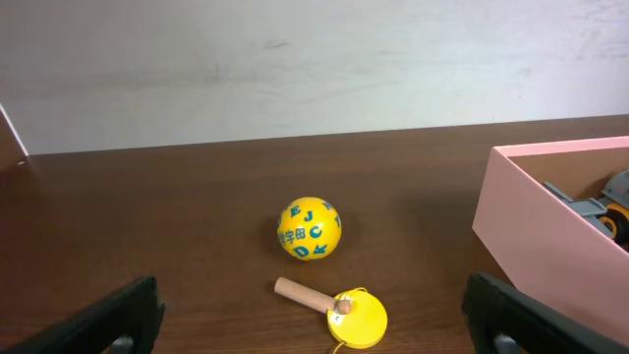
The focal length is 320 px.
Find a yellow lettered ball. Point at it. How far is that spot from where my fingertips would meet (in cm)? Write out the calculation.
Where the fingertips would meet: pixel (311, 290), depth ≈ 9.5 cm
Yellow lettered ball: pixel (309, 224), depth ≈ 30.2 cm
Ahead = object depth - fingertip depth = 30.2 - 9.5 = 20.7 cm
Right of the fingertips ≈ -0.5 cm
Down from the fingertips ≈ 1.1 cm
Distance = sqrt(ahead^2 + right^2 + down^2) = sqrt(20.7^2 + (-0.5)^2 + 1.1^2) = 20.7 cm
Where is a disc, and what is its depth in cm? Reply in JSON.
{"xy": [359, 327], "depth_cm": 25.6}
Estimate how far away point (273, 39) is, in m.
0.543
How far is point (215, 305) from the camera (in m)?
0.294
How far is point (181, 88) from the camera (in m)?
0.577
